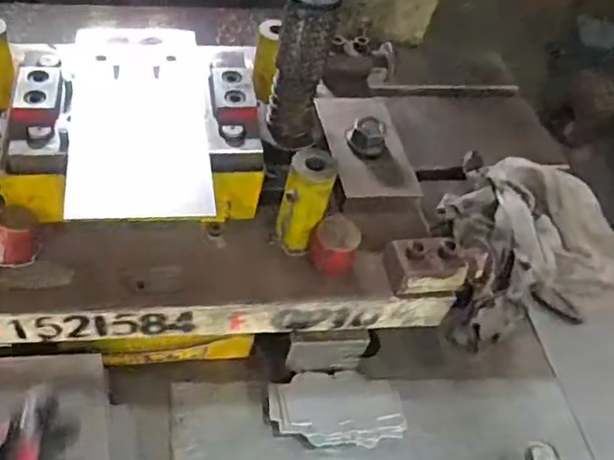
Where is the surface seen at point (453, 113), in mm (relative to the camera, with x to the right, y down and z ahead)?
(219, -180, 996)

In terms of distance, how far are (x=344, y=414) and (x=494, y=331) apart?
8.85 inches

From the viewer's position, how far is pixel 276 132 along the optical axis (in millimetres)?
627

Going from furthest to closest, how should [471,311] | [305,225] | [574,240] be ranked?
[574,240], [471,311], [305,225]

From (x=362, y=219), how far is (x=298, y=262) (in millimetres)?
83

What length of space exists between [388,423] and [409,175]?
245 millimetres

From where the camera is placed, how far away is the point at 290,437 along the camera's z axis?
1.979 ft

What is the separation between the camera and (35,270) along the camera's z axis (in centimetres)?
52.1

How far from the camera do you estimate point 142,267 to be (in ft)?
1.775

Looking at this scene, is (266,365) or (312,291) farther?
(266,365)

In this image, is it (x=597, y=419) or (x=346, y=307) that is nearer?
(x=346, y=307)

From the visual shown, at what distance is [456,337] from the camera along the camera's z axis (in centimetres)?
72.5

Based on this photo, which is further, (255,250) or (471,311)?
(471,311)

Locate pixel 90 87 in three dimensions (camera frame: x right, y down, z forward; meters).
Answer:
(-0.206, -0.136, 0.564)

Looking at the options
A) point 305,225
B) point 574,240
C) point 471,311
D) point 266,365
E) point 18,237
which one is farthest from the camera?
point 574,240

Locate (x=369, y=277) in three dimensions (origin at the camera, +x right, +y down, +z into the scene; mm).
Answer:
(56, 45, 610)

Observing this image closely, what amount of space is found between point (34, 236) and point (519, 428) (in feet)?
1.669

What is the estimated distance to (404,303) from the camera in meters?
0.598

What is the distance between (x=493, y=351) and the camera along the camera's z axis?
71.4 cm

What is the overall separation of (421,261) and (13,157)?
0.366 meters

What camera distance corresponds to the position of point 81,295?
1.695 feet

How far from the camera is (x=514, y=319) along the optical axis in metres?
0.768

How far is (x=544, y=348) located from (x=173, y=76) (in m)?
0.505
